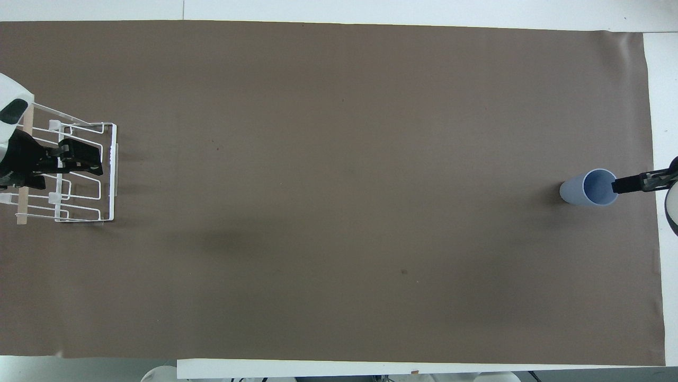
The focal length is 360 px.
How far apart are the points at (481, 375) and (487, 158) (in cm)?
54.5
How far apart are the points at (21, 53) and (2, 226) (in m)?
0.421
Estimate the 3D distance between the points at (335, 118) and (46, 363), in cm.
170.8
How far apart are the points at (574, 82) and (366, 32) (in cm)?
52.4
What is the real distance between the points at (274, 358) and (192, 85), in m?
0.671
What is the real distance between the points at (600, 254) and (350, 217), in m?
0.591
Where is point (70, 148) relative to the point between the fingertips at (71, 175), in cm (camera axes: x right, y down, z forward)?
6.8, -3.2, -9.2
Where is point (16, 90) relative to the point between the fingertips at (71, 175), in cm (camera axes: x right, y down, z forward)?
6.6, -8.8, -17.2
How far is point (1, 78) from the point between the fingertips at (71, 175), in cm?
20.4
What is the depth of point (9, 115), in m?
0.405
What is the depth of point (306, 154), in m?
0.859
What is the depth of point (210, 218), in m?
0.846
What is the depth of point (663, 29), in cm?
88.6
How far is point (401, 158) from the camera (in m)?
0.856
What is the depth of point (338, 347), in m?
0.818
